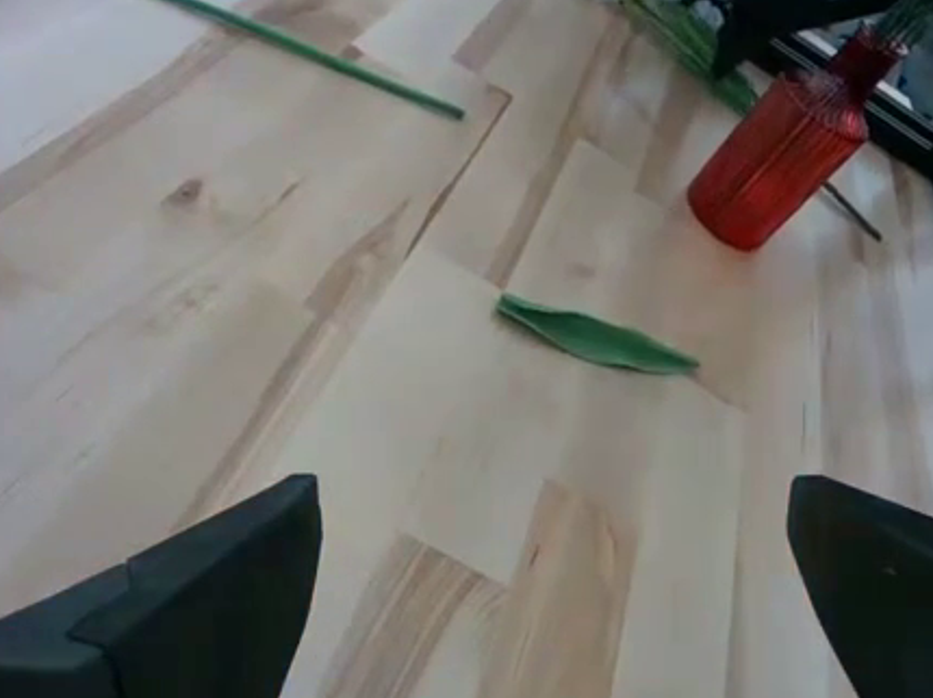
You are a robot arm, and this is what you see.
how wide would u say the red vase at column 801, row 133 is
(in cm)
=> Just about 5.5 cm.
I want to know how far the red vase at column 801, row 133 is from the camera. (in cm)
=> I'd estimate 36.5 cm.
